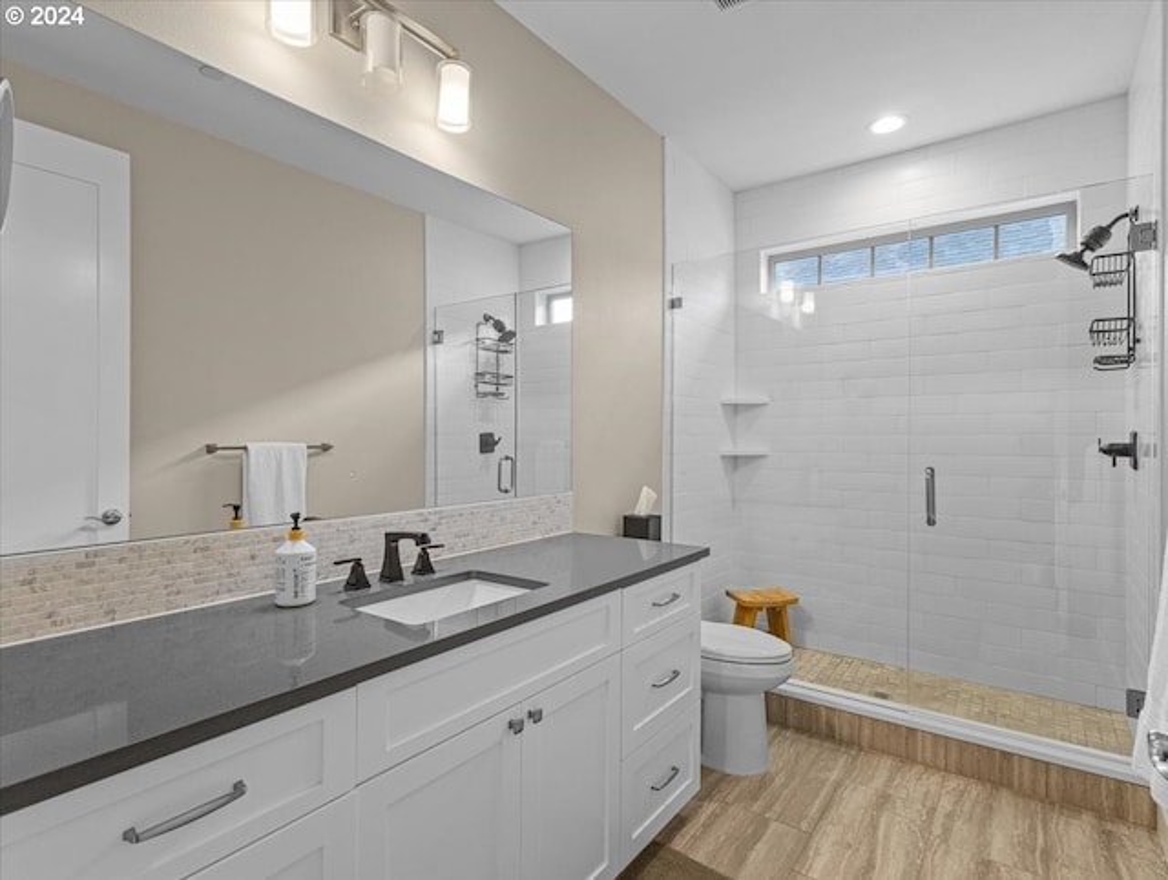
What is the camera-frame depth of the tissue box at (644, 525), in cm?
268.6
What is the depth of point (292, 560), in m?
1.378
